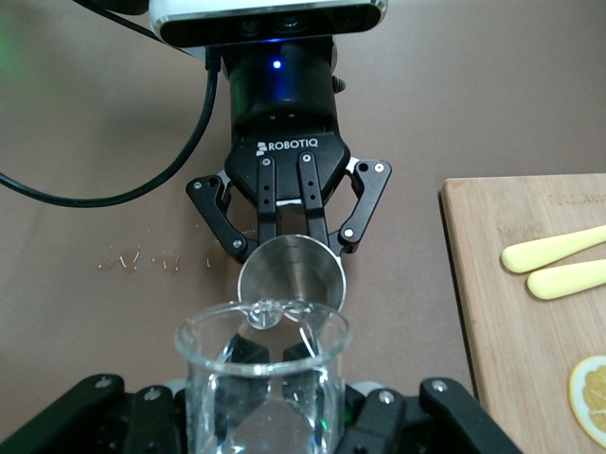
Of the two, the spot at (x=194, y=343) and the spot at (x=529, y=314), which one is farther back? Reply in plain English. Answer: Of the spot at (x=194, y=343) and the spot at (x=529, y=314), the one farther from the camera is the spot at (x=529, y=314).
Estimate the camera's range to the spot at (x=362, y=354). Use millimetres. No need to be exact. Reply in plain English. Answer: Along the camera's viewing axis, the spot at (x=362, y=354) is 283 mm out.
What's the depth to the spot at (x=381, y=357)? Use millimetres. No need to be exact. Reply in plain English. Answer: In this image, the depth of the spot at (x=381, y=357) is roughly 281 mm.
what is distance between the spot at (x=84, y=50) and the spot at (x=545, y=385)
Use millimetres. No need to be exact. Reply in plain English. Answer: The distance separating the spot at (x=84, y=50) and the spot at (x=545, y=385) is roughly 609 mm.
